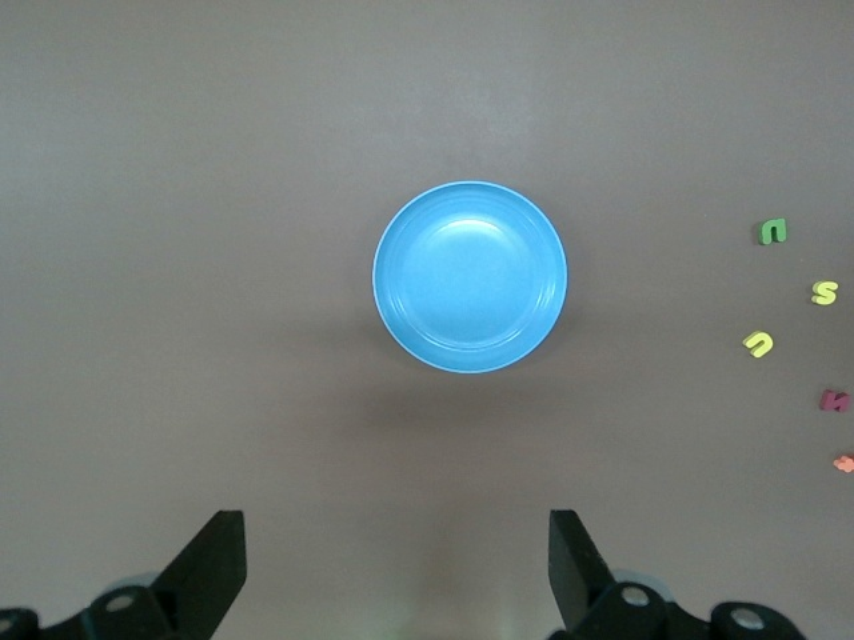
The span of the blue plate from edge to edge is twenty centimetres.
